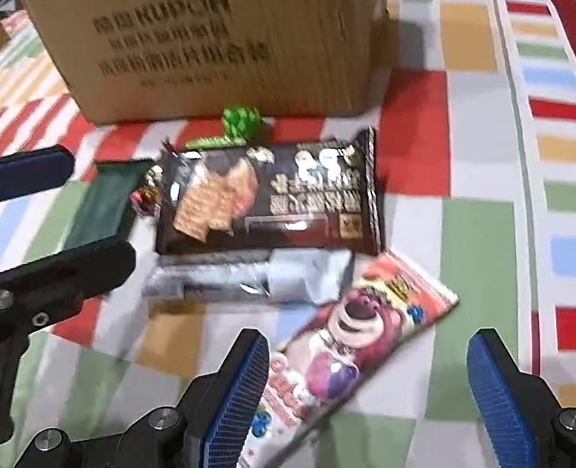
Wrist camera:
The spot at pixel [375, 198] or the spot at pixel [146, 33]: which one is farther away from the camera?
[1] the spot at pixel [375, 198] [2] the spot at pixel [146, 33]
2
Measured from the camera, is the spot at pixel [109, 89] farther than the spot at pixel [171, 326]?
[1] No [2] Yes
2
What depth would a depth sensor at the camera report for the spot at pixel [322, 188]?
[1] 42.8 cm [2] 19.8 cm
2
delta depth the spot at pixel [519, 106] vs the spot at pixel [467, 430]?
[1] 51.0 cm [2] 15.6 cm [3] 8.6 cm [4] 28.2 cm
3
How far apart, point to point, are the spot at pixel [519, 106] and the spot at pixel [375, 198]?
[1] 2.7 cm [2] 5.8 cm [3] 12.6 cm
3
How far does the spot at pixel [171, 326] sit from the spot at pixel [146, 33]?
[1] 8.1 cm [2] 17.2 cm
2
